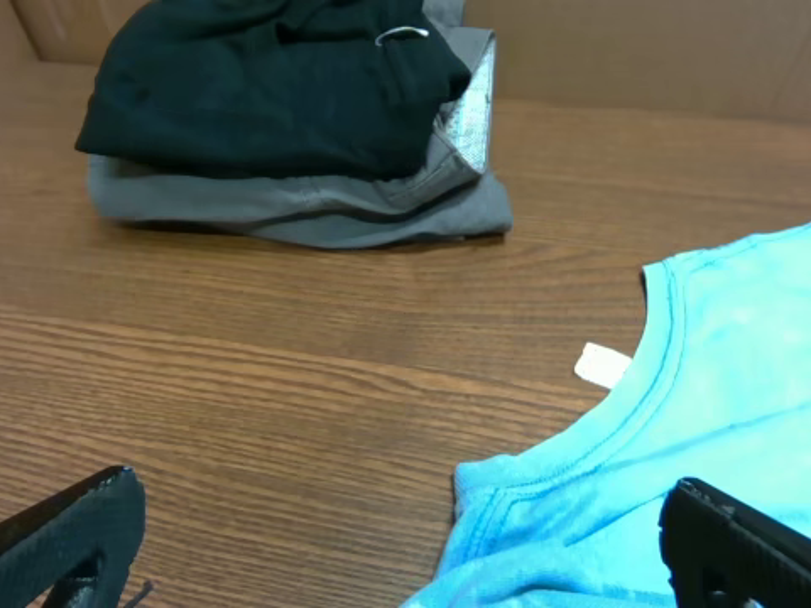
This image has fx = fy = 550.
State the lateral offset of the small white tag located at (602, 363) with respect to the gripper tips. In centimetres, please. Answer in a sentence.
The TCP must translate sideways to align with the small white tag located at (602, 363), by 10.1 centimetres to the right.
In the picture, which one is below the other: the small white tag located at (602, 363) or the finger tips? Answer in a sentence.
In the picture, the finger tips are below the small white tag located at (602, 363).
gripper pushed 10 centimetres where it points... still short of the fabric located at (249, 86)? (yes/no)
Yes.
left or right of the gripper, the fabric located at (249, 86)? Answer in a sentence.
For alignment with the fabric located at (249, 86), the direction of travel is left.
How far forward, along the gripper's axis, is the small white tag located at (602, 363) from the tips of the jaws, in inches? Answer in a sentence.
Looking down the gripper's axis, the fingertips are behind the small white tag located at (602, 363) by 6.7 inches.
